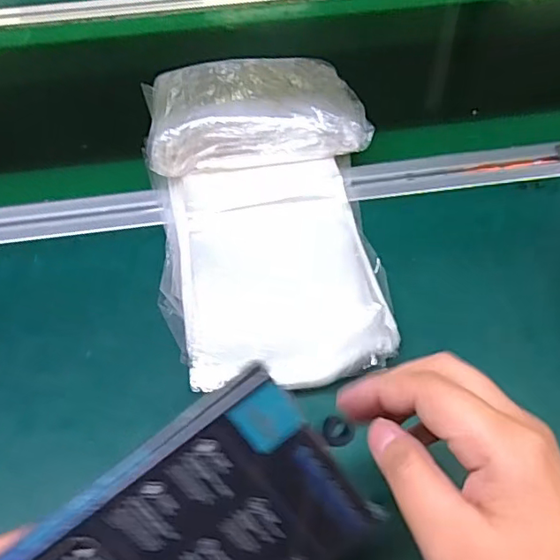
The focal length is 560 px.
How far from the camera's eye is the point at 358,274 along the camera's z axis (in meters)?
0.375

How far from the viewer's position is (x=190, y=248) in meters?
0.400

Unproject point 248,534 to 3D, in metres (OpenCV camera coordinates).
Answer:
(-0.013, 0.103, 0.227)

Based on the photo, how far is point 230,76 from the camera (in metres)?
0.476

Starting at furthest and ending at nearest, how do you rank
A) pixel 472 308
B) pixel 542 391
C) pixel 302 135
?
pixel 302 135, pixel 472 308, pixel 542 391

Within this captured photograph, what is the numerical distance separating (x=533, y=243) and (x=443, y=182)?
93 millimetres

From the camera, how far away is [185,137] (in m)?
0.426

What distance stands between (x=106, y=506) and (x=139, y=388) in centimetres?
15.7

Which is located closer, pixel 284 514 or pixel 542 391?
pixel 284 514

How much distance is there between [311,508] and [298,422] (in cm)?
4.1

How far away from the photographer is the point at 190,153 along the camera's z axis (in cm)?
43.6

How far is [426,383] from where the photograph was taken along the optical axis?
0.222 metres

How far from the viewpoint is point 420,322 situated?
37.4 cm

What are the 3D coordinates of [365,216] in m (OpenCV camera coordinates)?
(0.066, -0.049, 0.436)

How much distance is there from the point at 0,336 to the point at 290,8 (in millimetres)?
490

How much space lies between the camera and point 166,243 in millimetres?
417

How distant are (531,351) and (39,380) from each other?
31.8 centimetres

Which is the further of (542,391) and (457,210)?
(457,210)

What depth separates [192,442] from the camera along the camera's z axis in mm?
210

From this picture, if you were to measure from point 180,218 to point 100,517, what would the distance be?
0.252 metres

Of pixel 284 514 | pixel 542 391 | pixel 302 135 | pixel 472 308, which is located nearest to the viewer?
pixel 284 514

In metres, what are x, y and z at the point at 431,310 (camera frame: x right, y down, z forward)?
(0.103, 0.021, 0.383)

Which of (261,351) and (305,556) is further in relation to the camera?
(261,351)
